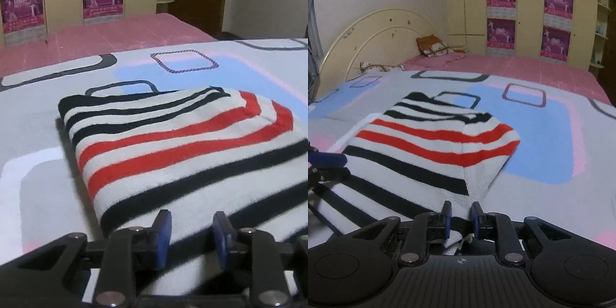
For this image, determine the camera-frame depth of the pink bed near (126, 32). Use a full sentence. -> The z-distance from the camera to the pink bed near (126, 32) is 1.54 meters.
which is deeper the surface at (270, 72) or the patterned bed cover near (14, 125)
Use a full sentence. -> Out of the surface at (270, 72) and the patterned bed cover near (14, 125), the one further from the camera is the surface at (270, 72).
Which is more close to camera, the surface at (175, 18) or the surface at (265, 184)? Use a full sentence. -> Of the surface at (175, 18) and the surface at (265, 184), the camera is closer to the surface at (265, 184).
